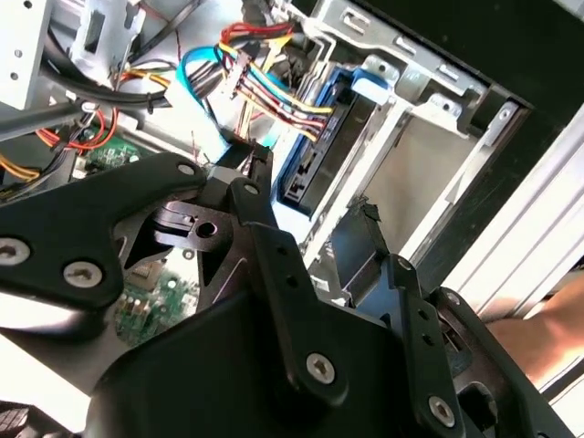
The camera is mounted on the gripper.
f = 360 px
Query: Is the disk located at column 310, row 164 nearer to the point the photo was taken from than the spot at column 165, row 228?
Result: No
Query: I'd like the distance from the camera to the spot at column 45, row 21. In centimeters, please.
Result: About 15.1 cm
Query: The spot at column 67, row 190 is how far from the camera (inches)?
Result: About 3.0 in
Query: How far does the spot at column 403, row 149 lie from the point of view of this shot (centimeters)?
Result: About 30.1 cm
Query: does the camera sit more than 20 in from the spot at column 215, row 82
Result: No
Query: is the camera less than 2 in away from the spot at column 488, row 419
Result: No
